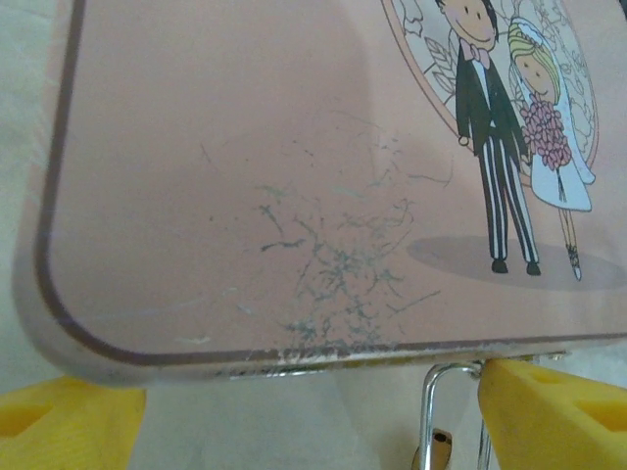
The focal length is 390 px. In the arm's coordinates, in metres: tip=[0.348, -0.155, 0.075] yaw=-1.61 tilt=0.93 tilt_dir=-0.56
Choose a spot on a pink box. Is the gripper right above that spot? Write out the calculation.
Pink box: pixel (244, 176)
Going straight down, the gripper lands at: (224, 376)
Gap right in the picture ≈ -0.032 m, ignoring height (the point only appears right of the landing spot because of the viewpoint)
Gap up in the picture ≈ 0.034 m
Picture right, in the arm's axes = (cos(yaw), sin(yaw)) = (cos(-1.61), sin(-1.61)) = (-0.039, -0.999)
Picture up, in the arm's axes = (-sin(yaw), cos(yaw)) = (0.999, -0.039)
Move = gap right · picture right + gap up · picture up = -0.032 · (-0.039, -0.999) + 0.034 · (0.999, -0.039) = (0.035, 0.031) m
Goal = tip + move = (0.348, -0.155) + (0.035, 0.031) = (0.383, -0.124) m
Length of the move = √(0.035² + 0.031²) = 0.047 m
Lined up (within 0.02 m)? 0.047 ≥ 0.02, so no
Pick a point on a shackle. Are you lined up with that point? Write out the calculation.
Shackle: pixel (428, 405)
Going straight down, the gripper lands at: (224, 376)
Gap right in the picture ≈ 0.098 m
Gap up in the picture ≈ -0.015 m
Picture right, in the arm's axes = (cos(yaw), sin(yaw)) = (cos(-1.61), sin(-1.61)) = (-0.039, -0.999)
Picture up, in the arm's axes = (-sin(yaw), cos(yaw)) = (0.999, -0.039)
Move = gap right · picture right + gap up · picture up = 0.098 · (-0.039, -0.999) + (-0.015) · (0.999, -0.039) = (-0.019, -0.097) m
Goal = tip + move = (0.348, -0.155) + (-0.019, -0.097) = (0.329, -0.252) m
Length of the move = √((-0.019)² + (-0.097)²) = 0.099 m
Lined up (within 0.02 m)? 0.099 ≥ 0.02, so no
